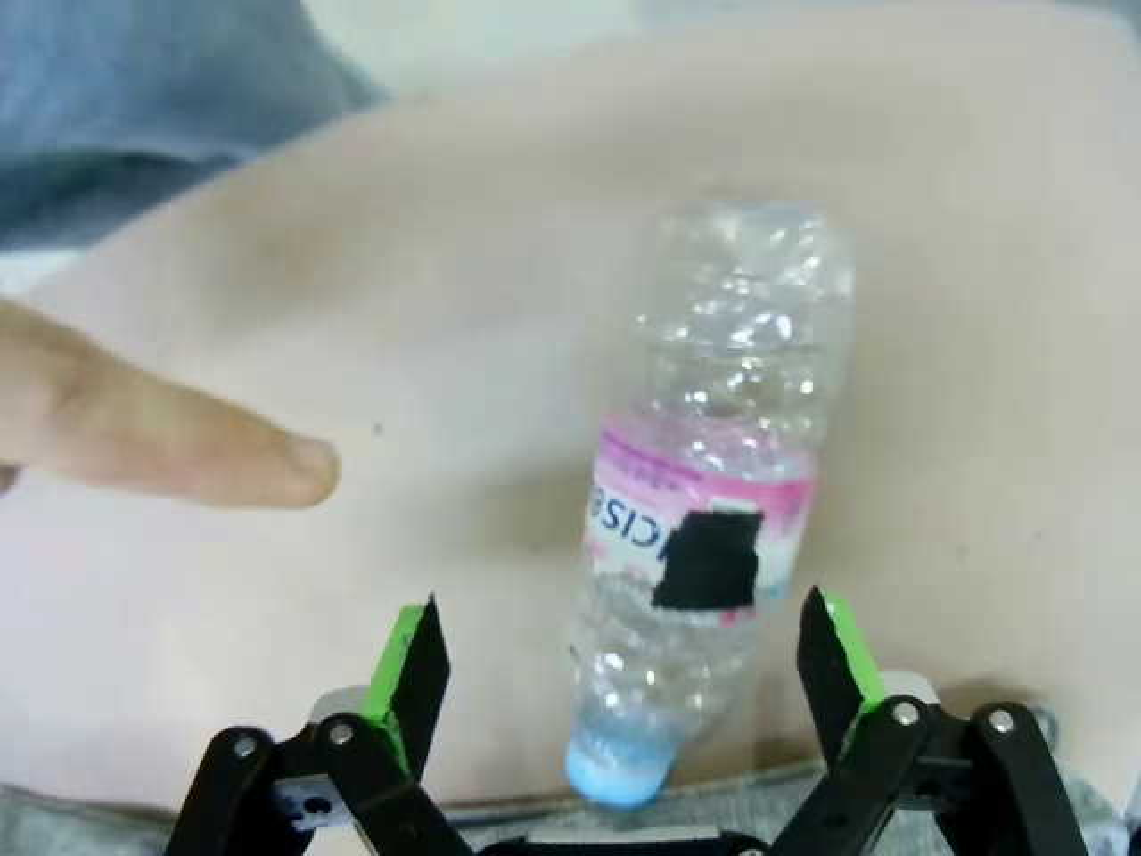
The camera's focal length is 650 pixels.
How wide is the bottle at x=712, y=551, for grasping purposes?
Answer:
5.1 centimeters
